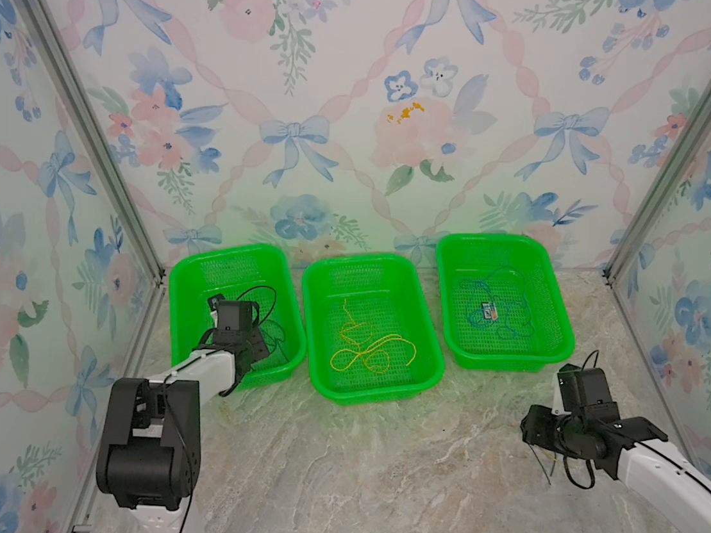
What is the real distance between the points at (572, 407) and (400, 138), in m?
0.621
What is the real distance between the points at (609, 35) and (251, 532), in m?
1.075
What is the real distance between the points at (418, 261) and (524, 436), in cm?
58.7
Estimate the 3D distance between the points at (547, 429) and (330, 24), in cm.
77.9
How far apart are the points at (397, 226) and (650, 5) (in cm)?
61.7
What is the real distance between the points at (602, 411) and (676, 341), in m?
0.509
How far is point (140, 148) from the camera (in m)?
1.003
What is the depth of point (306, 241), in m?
1.205
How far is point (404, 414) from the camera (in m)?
0.979
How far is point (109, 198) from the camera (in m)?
1.054
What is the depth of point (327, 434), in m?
0.954
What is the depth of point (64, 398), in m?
0.896
